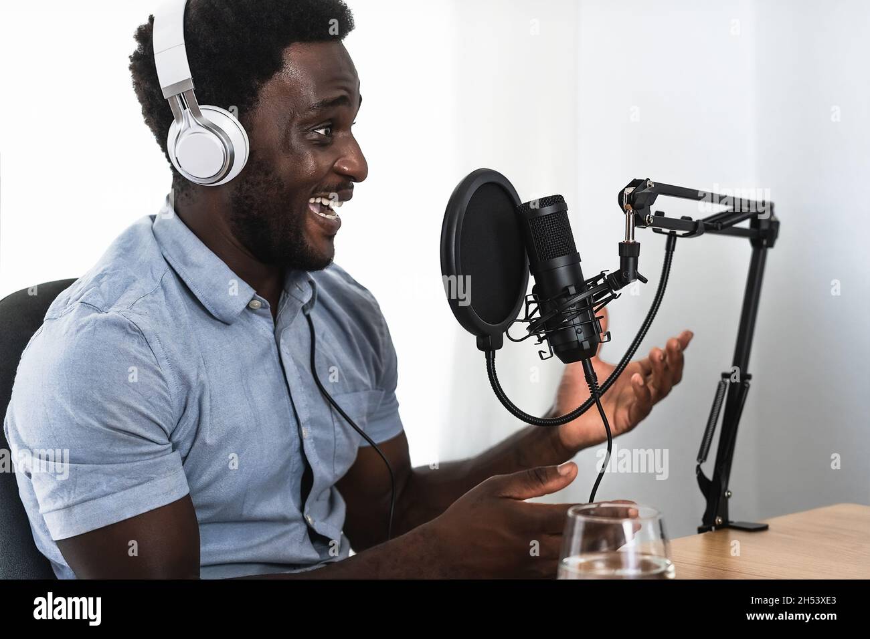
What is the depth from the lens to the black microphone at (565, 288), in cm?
78.1
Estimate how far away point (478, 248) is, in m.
0.77
